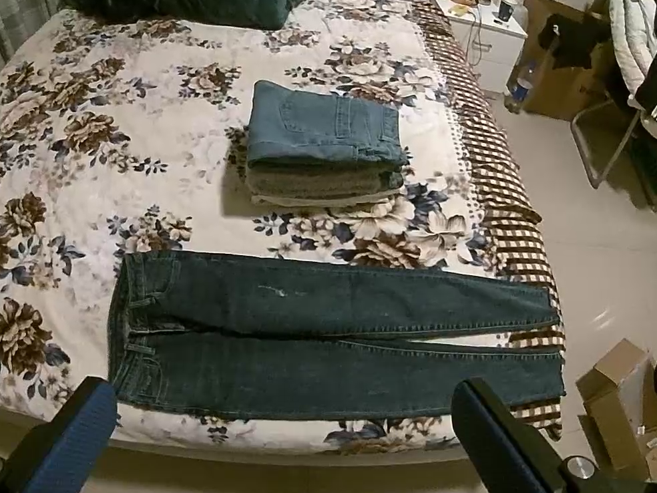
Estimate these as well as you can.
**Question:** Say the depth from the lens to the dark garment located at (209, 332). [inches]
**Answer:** 28.8

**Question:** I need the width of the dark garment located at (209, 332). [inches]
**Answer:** 11.4

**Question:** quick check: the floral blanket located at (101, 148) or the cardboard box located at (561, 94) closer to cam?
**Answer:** floral blanket

